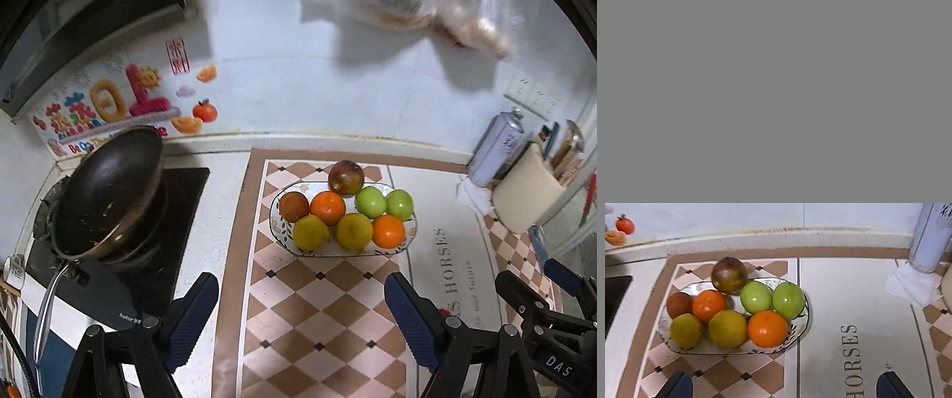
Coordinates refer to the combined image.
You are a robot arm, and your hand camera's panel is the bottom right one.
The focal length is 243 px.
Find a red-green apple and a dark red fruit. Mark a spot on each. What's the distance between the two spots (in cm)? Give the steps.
Red-green apple: at (729, 274), depth: about 39.9 cm
Dark red fruit: at (679, 303), depth: about 40.0 cm
Gap in the image plane: about 10.5 cm
Depth gap = 40.0 - 39.9 = 0.1 cm
Straight-line distance = sqrt(gap in the image plane^2 + depth gap^2) = sqrt(10.5^2 + 0.1^2) = 10.5 cm
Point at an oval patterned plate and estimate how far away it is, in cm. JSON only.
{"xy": [803, 323], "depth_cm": 39.8}
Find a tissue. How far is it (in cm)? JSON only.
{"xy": [912, 283], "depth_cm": 45.1}
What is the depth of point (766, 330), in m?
0.362
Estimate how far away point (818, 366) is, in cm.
37.9
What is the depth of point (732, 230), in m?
0.526
